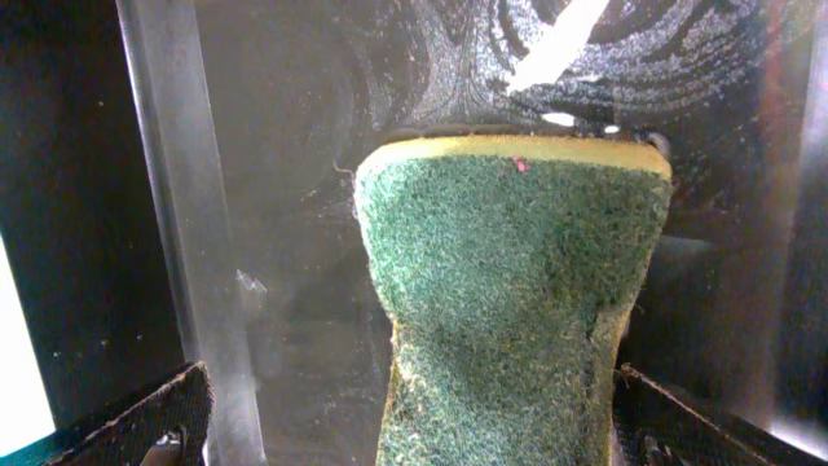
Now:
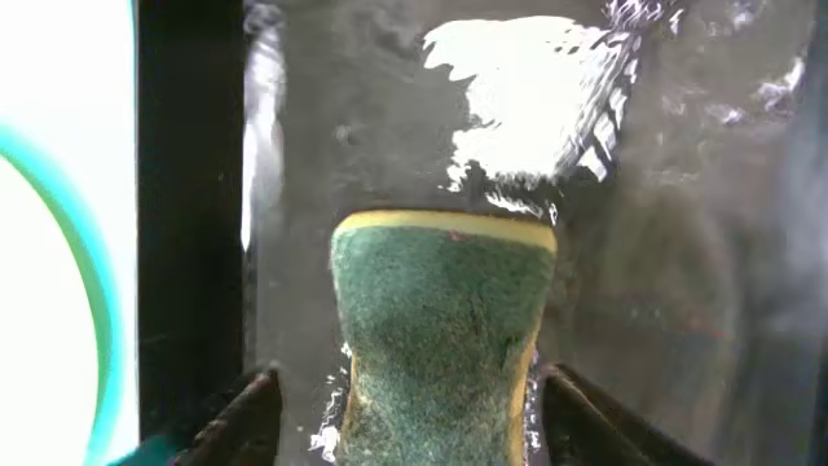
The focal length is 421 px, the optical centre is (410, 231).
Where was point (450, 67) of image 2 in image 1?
out of view
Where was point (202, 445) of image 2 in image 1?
on the gripper
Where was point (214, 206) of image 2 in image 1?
[100, 136]
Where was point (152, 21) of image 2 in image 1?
out of view
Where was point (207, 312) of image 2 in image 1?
[114, 251]
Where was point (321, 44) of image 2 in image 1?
out of view
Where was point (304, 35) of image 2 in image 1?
out of view
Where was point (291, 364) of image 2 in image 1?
[220, 301]
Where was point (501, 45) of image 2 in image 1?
out of view
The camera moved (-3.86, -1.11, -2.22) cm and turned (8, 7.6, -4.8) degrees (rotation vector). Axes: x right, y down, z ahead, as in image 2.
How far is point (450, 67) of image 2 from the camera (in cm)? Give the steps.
Match in image 1: out of view, so can't triangulate
Depth: about 12.6 cm
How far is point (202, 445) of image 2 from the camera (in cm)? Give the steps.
Match in image 1: it moves with the camera, so can't triangulate
Depth: about 6.1 cm
